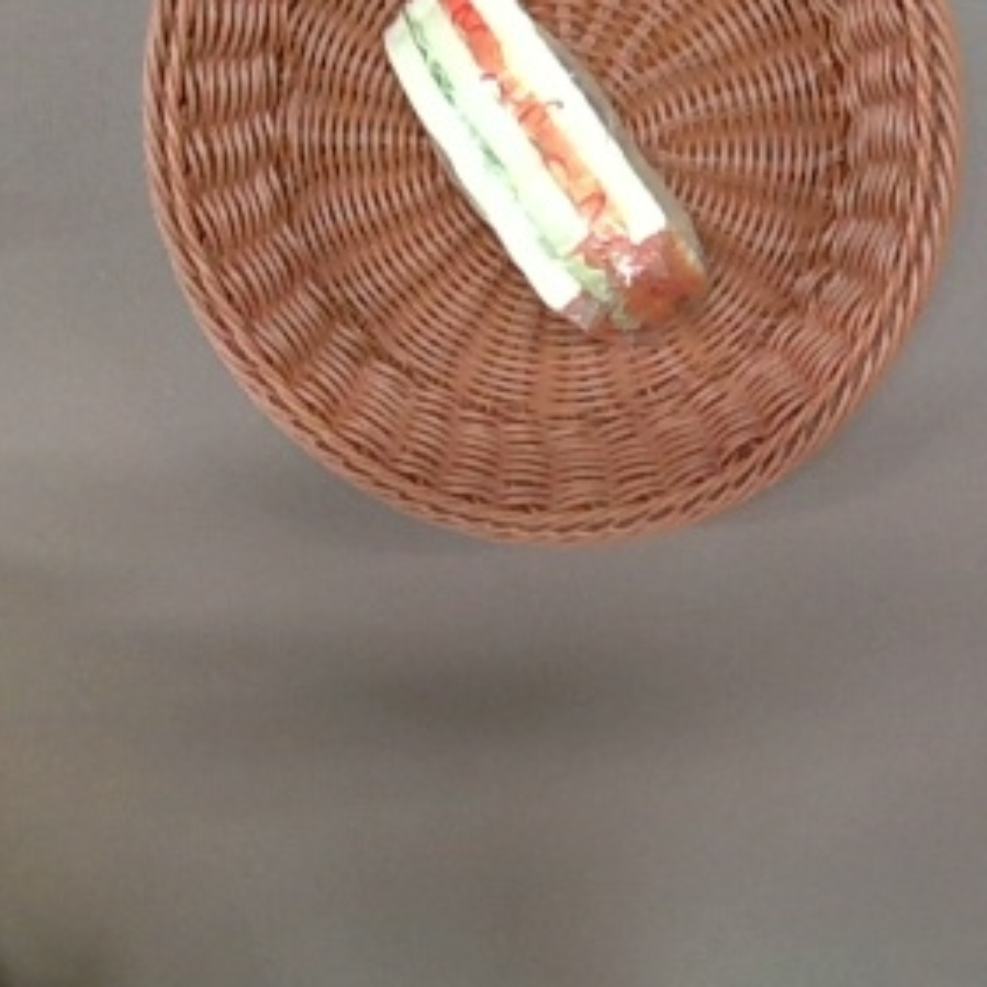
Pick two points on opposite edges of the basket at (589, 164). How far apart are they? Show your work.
Actual size ≈ 28.9 cm
Edges: (152, 164), (957, 164)
Size in pixels = 957 - 152 = 805 px
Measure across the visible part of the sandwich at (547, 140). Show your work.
Actual size ≈ 5.3 cm
Edges: (470, 195), (602, 102)
Size in pixels = sqrt((602 - 470)^2 + (195 - 102)^2) = 161 px
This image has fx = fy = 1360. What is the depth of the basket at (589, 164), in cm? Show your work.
Depth = focal length * actual size / size in pixels = 1360 * 28.9 / 805 = 48.8 cm
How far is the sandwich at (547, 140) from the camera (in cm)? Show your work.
Depth = focal length * actual size / size in pixels = 1360 * 5.3 / 161 = 44.8 cm
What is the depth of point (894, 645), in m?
0.62
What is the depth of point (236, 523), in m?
0.59
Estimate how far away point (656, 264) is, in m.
0.43
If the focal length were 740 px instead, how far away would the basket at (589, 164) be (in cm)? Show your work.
Depth = focal length * actual size / size in pixels = 740 * 28.9 / 805 = 26.6 cm
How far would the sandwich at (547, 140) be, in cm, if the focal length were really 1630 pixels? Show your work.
Depth = focal length * actual size / size in pixels = 1630 * 5.3 / 161 = 53.7 cm
